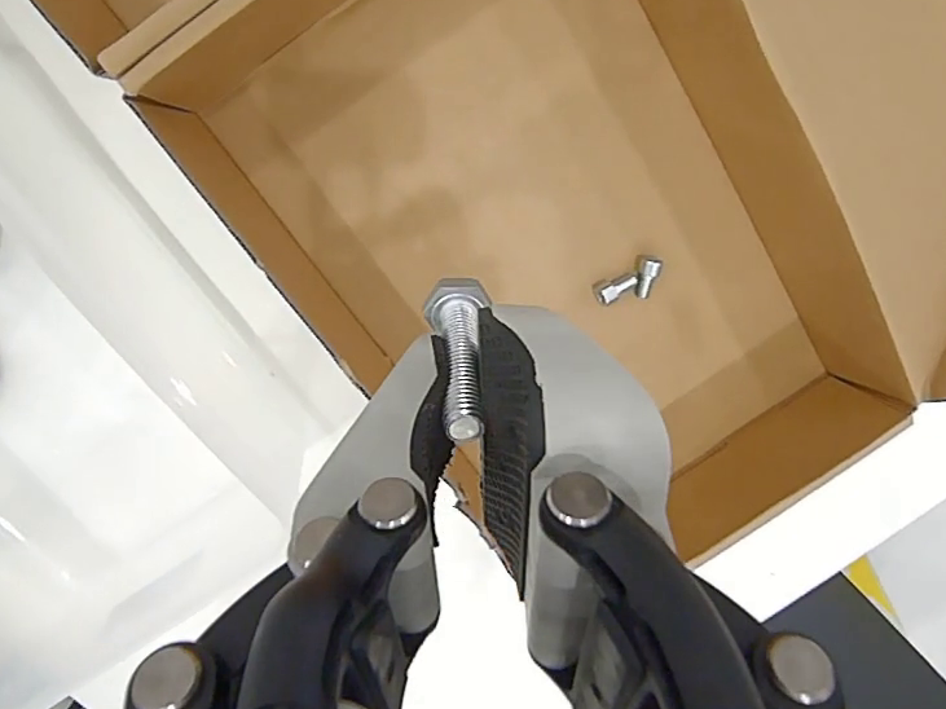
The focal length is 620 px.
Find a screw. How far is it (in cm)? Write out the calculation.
Location: (630, 282)
Edge pixels: (602, 304), (662, 265)
Apparent size = √((662 - 602)² + (304 - 265)²) = 72 px
Physical size ≈ 3.7 cm
Depth = focal length · physical size / apparent size = 620 · 3.7 / 72 = 31.9 cm
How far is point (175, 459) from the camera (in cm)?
33.3
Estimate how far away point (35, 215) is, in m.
0.29
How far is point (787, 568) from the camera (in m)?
0.41
